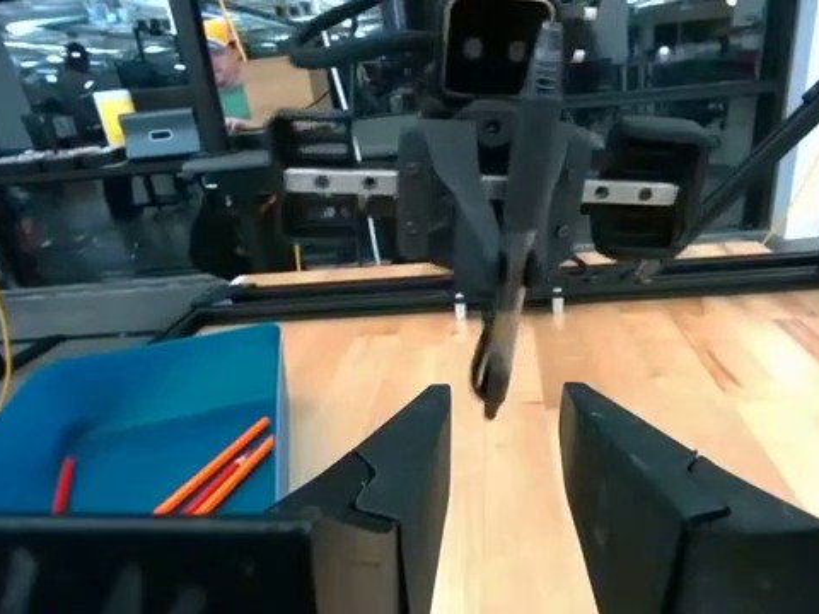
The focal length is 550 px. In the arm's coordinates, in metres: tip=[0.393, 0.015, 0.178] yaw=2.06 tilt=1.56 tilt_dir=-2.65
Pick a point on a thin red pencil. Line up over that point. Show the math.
Thin red pencil: pixel (220, 478)
Going straight down, the gripper lands: below the image
Gap right in the image ≈ -0.189 m
Gap up in the image ≈ 0.214 m
Image right, in the arm's axes = (cos(yaw), sin(yaw)) = (cos(2.06), sin(2.06)) = (-0.470, 0.883)
Image up, in the arm's axes = (-sin(yaw), cos(yaw)) = (-0.883, -0.470)
Move = gap right · image right + gap up · image up = -0.189 · (-0.470, 0.883) + 0.214 · (-0.883, -0.470) = (-0.100, -0.267) m
New position = tip + move = (0.393, 0.015) + (-0.100, -0.267) = (0.293, -0.252) m
Distance to move = √((-0.100)² + (-0.267)²) = 0.285 m
Lined up already (within 0.02 m)? 0.285 ≥ 0.02, so no
